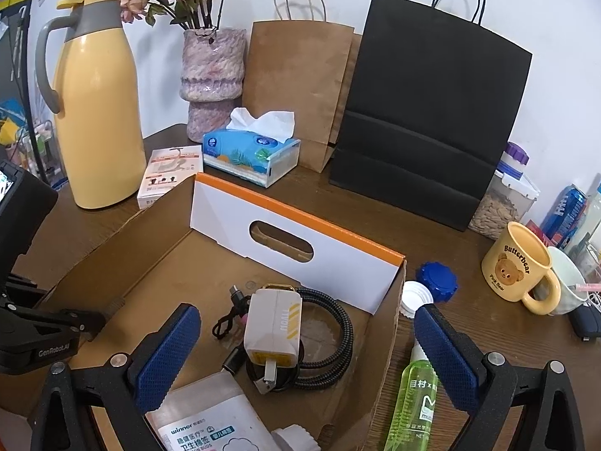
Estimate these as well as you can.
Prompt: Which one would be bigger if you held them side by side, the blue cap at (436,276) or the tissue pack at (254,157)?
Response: the tissue pack

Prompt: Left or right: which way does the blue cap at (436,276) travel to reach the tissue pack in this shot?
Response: left

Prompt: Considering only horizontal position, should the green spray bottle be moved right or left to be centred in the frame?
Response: left

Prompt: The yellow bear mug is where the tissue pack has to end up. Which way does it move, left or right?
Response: right

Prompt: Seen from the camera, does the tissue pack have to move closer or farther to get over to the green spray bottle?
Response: closer

